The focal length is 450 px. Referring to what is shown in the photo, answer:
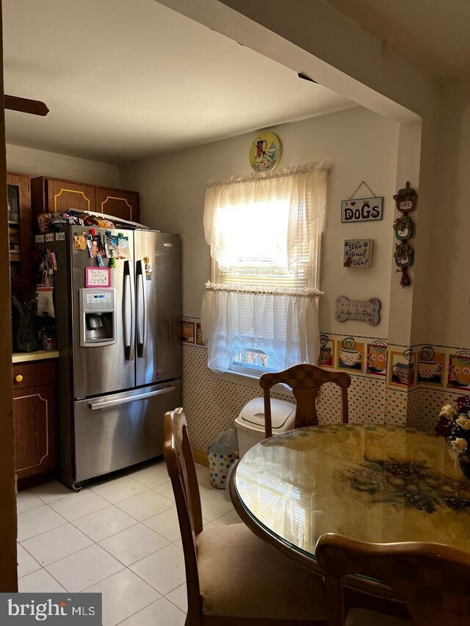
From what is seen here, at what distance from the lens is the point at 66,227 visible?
298 centimetres

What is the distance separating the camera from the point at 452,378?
2.33m

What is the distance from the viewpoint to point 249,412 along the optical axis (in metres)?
2.88

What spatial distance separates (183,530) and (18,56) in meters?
2.12

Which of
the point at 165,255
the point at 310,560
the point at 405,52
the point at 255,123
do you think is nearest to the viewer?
the point at 310,560

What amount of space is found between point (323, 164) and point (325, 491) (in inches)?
76.5

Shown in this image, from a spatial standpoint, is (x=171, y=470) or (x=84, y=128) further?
(x=84, y=128)

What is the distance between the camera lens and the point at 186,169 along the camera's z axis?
3564 millimetres

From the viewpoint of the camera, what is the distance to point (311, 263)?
111 inches

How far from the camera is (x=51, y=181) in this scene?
132 inches

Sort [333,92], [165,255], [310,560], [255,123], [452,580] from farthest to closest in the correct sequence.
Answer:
1. [165,255]
2. [255,123]
3. [333,92]
4. [310,560]
5. [452,580]

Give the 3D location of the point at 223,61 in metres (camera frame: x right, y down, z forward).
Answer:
(-0.05, -1.14, 2.03)

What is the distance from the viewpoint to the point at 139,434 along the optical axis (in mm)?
3426

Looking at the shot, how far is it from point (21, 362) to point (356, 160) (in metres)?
2.48

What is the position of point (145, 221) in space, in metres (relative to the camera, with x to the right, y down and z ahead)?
(-0.79, -0.81, 3.96)

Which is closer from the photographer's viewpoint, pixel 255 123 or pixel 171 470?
pixel 171 470

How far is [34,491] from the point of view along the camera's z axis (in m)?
3.11

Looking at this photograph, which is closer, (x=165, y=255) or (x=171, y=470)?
(x=171, y=470)

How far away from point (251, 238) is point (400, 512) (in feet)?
6.94

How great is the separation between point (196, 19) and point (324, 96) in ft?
4.09

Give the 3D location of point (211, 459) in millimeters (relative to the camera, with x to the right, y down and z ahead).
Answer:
(-166, 1048, 3197)

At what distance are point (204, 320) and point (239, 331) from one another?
1.09 feet

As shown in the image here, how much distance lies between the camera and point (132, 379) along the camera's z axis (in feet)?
11.0
